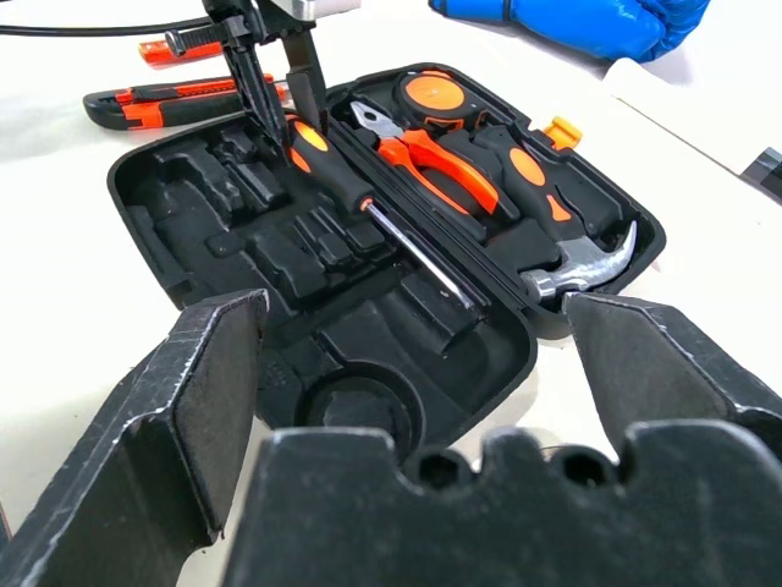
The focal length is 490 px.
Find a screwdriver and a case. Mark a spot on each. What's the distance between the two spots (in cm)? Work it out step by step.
Screwdriver: at (313, 153), depth ≈ 29.6 cm
Case: at (368, 347), depth ≈ 23.8 cm
Difference in the image plane ≈ 11.7 cm
Depth difference = 29.6 - 23.8 = 5.8 cm
Straight-line distance = √(difference in the image plane² + depth difference²) = √(11.7² + 5.8²) = 13.1 cm
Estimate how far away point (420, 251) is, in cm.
28.0
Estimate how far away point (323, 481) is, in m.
0.048
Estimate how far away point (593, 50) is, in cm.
48.1
